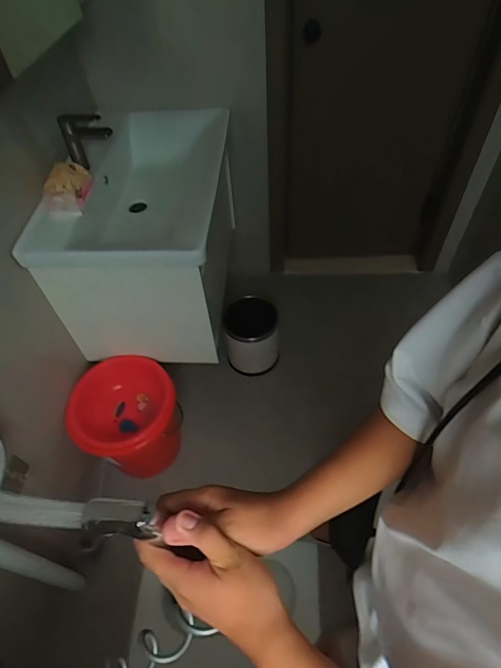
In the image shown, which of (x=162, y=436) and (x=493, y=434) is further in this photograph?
(x=162, y=436)

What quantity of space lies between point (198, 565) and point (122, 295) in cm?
94.5

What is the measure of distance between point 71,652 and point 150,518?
120.8 cm

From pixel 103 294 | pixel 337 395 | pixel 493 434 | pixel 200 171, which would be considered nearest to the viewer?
pixel 493 434

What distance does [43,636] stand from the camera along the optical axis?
45.82 inches

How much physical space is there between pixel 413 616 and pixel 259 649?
0.432 feet

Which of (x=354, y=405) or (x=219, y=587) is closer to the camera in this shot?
(x=219, y=587)

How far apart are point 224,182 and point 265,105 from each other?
1.082ft

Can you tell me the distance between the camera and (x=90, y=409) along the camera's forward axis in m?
1.38

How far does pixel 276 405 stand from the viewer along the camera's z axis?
1.78 m

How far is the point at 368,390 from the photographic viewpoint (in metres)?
1.81

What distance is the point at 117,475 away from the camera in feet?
4.87

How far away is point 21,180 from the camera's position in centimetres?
109.5

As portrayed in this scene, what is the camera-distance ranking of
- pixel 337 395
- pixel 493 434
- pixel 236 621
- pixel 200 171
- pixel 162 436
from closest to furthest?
pixel 493 434, pixel 236 621, pixel 162 436, pixel 200 171, pixel 337 395

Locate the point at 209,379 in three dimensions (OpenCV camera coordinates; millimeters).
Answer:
(-171, 190, 1721)

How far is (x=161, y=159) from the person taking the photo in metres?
1.58

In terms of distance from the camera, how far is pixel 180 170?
159.9 centimetres

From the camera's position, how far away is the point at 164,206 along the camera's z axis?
1.74 meters

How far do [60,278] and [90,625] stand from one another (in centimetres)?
103.5

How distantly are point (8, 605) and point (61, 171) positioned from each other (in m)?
1.21

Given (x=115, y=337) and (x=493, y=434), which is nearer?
(x=493, y=434)

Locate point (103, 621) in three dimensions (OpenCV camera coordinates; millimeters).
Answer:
(-448, 877, 1254)

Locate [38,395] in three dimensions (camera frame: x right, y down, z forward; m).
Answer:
(-0.671, 0.194, 1.304)
